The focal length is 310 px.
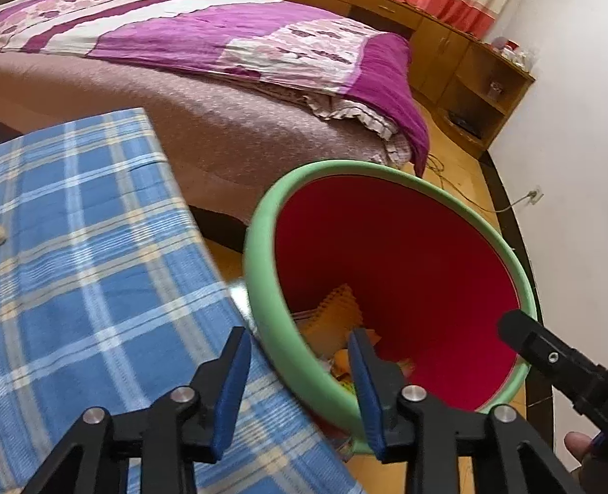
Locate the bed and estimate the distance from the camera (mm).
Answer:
(217,73), 574 mm

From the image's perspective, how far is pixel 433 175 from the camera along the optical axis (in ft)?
5.208

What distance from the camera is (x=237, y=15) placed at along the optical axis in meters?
0.960

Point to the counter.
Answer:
(35, 286)

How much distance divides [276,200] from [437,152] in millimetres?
1940

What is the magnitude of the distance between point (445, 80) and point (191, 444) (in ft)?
9.160

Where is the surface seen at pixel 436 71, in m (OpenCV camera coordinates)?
(1.118, -1.493, 2.143)

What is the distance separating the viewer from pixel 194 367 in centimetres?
15.7

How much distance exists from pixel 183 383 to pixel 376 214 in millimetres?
246

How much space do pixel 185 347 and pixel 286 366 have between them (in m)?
0.059

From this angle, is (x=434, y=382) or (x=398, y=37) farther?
(x=398, y=37)

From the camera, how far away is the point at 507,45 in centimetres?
161.2

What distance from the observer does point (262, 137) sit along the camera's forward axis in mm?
570

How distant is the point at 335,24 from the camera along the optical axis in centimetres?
122.4

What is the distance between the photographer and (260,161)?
1.974ft

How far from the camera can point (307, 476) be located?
0.439ft

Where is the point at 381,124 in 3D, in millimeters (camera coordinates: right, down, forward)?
(147, -235, 548)

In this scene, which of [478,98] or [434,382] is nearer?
[434,382]

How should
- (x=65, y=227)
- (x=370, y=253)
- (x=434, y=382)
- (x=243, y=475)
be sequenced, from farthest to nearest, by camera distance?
(x=370, y=253) → (x=434, y=382) → (x=65, y=227) → (x=243, y=475)
